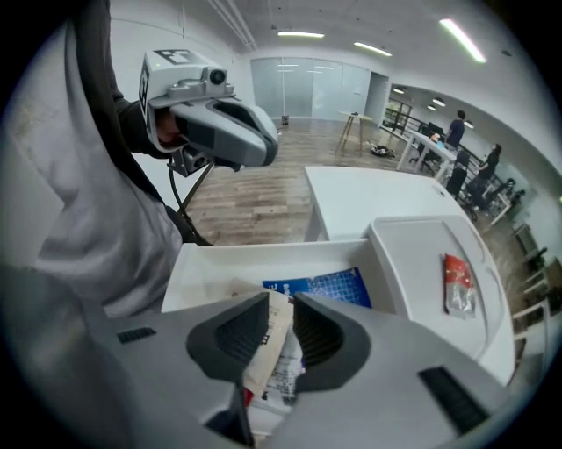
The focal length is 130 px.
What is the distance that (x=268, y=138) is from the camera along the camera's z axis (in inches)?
3.69

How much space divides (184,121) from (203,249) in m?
0.132

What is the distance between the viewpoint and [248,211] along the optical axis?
4.335 feet

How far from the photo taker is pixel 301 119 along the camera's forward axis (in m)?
4.031

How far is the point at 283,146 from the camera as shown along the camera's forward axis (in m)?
2.375

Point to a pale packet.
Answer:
(269, 346)

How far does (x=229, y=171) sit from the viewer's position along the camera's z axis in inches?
72.50

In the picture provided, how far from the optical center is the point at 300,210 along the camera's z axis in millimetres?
1314

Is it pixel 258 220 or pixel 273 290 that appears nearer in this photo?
pixel 273 290

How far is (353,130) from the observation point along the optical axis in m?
3.017

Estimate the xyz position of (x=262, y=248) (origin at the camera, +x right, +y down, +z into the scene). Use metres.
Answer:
(-0.021, 0.021, 0.135)

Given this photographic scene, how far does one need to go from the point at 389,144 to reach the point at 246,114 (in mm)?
4470

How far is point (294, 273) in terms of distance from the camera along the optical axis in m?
0.156

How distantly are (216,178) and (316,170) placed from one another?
1846 mm

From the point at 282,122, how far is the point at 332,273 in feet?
16.098

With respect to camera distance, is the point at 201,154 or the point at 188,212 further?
the point at 188,212

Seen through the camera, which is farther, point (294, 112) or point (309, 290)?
point (294, 112)

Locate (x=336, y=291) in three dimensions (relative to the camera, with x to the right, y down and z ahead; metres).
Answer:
(0.063, 0.073, 0.139)
